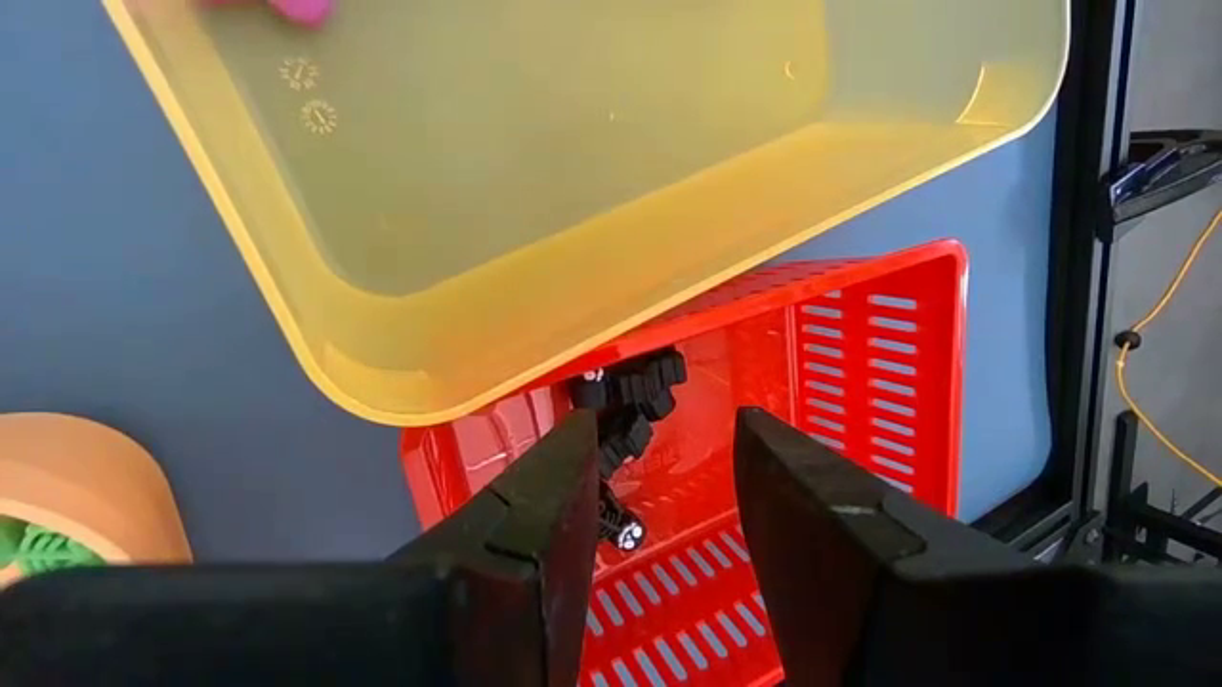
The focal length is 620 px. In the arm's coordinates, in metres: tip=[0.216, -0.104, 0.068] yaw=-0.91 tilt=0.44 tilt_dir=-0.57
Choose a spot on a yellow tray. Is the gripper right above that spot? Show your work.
Yellow tray: at (499, 168)
Where the gripper would land: (535, 352)
Offset right in the picture ≈ -0.010 m
Offset up in the picture ≈ 0.051 m
Picture right, in the arm's axes = (cos(yaw), sin(yaw)) = (cos(-0.91), sin(-0.91)) = (0.614, -0.790)
Picture up, in the arm's axes = (-sin(yaw), cos(yaw)) = (0.790, 0.614)
Move = offset right · picture right + offset up · picture up = -0.010 · (0.614, -0.790) + 0.051 · (0.790, 0.614) = (0.034, 0.039) m
New position = tip + move = (0.216, -0.104) + (0.034, 0.039) = (0.250, -0.065) m
Length of the move = √(0.034² + 0.039²) = 0.052 m
Lined up (within 0.02 m)? 0.052 ≥ 0.02, so no
